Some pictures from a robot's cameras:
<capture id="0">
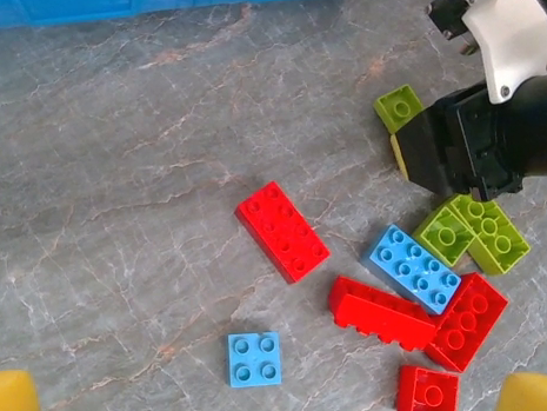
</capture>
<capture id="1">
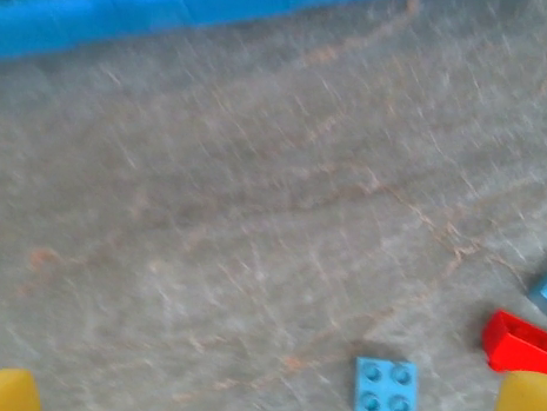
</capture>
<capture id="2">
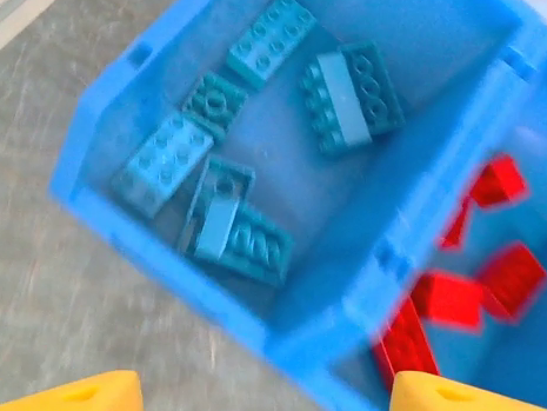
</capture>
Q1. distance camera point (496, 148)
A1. 34.6 centimeters.

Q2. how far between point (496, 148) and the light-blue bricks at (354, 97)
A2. 11.9 centimeters.

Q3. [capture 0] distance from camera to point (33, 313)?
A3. 27.9 centimeters.

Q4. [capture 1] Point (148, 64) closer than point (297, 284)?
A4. No.

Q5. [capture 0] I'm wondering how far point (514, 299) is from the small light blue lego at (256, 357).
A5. 20.9 centimeters.

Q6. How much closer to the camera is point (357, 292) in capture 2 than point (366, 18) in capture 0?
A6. 19.0 centimeters.

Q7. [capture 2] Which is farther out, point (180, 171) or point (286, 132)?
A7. Point (286, 132).

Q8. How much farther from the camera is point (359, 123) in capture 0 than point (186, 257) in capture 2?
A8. 7.7 centimeters.

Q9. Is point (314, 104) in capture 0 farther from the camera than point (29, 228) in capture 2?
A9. Yes.

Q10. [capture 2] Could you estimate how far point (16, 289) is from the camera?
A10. 26.7 centimeters.

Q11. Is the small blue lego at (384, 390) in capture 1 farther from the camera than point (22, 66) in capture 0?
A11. No.

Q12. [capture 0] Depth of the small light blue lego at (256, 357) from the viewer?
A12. 28.3 centimeters.

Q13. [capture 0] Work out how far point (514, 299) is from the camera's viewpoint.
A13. 35.5 centimeters.

